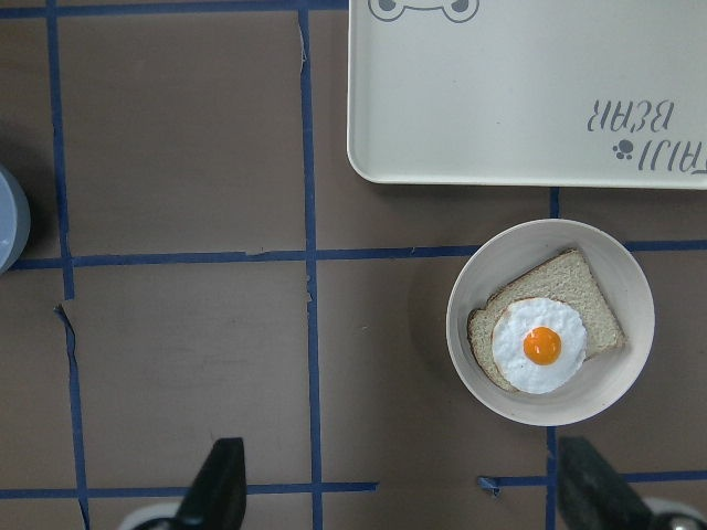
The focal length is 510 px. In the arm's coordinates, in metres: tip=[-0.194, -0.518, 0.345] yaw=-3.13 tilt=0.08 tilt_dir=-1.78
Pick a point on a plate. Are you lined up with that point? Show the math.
Plate: at (519, 248)
Where the gripper would land: (366, 313)
Gap right in the picture ≈ 0.148 m
Gap up in the picture ≈ 0.060 m
Picture right, in the arm's axes = (cos(yaw), sin(yaw)) = (cos(-3.13), sin(-3.13)) = (-1.000, -0.012)
Picture up, in the arm's axes = (-sin(yaw), cos(yaw)) = (0.012, -1.000)
Move = gap right × picture right + gap up × picture up = 0.148 × (-1.000, -0.012) + 0.060 × (0.012, -1.000) = (-0.147, -0.062) m
Goal = tip + move = (-0.194, -0.518) + (-0.147, -0.062) = (-0.341, -0.580) m
Distance to move = √((-0.147)² + (-0.062)²) = 0.160 m
Lined up (within 0.02 m)? 0.160 ≥ 0.02, so no
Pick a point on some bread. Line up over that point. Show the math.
Bread: at (563, 278)
Where the gripper would land: (366, 313)
Gap right in the picture ≈ 0.188 m
Gap up in the picture ≈ 0.031 m
Picture right, in the arm's axes = (cos(yaw), sin(yaw)) = (cos(-3.13), sin(-3.13)) = (-1.000, -0.012)
Picture up, in the arm's axes = (-sin(yaw), cos(yaw)) = (0.012, -1.000)
Move = gap right × picture right + gap up × picture up = 0.188 × (-1.000, -0.012) + 0.031 × (0.012, -1.000) = (-0.188, -0.033) m
Goal = tip + move = (-0.194, -0.518) + (-0.188, -0.033) = (-0.382, -0.551) m
Distance to move = √((-0.188)² + (-0.033)²) = 0.191 m
Lined up already (within 0.02 m)? 0.191 ≥ 0.02, so no
